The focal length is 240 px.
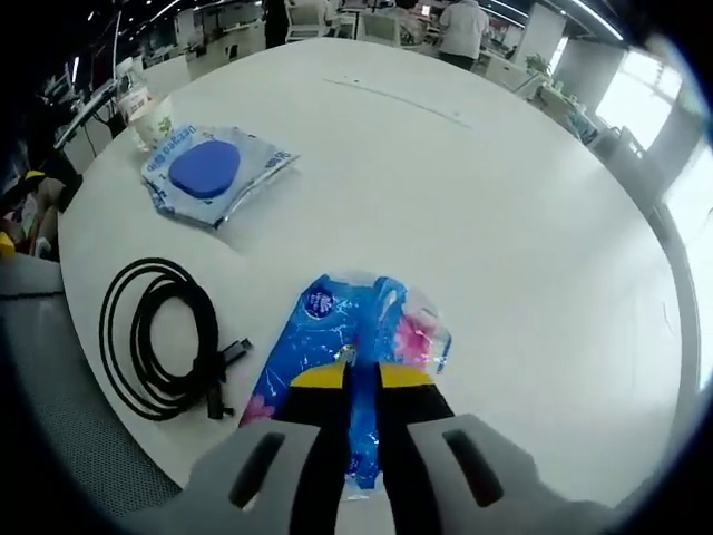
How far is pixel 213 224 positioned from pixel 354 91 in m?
0.334

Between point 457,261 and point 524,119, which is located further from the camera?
point 524,119

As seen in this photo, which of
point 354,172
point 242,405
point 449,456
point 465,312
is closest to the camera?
point 449,456

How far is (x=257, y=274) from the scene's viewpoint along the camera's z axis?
16.7 cm

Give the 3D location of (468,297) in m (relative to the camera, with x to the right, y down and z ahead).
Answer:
(0.088, 0.028, 0.176)

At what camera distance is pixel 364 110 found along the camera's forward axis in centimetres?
29.8

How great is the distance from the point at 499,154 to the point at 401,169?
0.194 m

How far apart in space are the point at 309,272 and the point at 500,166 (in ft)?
0.979

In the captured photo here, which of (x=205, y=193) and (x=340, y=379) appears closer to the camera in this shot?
(x=340, y=379)

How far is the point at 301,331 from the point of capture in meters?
0.138

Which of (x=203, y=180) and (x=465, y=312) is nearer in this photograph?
(x=465, y=312)

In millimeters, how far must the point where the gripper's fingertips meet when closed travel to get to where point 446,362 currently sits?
57

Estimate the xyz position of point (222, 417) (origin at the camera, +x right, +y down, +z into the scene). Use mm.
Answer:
(-92, 103, 111)

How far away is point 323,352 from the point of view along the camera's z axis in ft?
0.430

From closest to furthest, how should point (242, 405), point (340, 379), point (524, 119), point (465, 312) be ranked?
point (340, 379)
point (242, 405)
point (465, 312)
point (524, 119)

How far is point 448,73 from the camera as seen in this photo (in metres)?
0.507

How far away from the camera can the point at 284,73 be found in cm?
37.8

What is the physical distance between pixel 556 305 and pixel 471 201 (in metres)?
0.148

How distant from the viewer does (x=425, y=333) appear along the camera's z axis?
150 mm

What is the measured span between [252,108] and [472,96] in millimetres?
492

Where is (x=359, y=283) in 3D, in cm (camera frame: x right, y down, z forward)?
(-0.1, 1.5, 17.3)

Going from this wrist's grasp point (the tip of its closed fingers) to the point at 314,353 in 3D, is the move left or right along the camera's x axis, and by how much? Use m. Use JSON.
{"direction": "left", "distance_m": 0.039}

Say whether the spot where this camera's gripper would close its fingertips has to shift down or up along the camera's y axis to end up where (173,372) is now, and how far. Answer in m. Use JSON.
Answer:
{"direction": "down", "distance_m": 0.028}

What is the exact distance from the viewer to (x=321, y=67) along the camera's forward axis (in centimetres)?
40.3

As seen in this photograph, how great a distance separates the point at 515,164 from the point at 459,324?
0.289 m

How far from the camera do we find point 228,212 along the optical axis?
166 mm

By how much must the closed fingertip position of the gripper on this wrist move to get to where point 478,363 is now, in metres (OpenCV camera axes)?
(0.078, 0.021, 0.023)
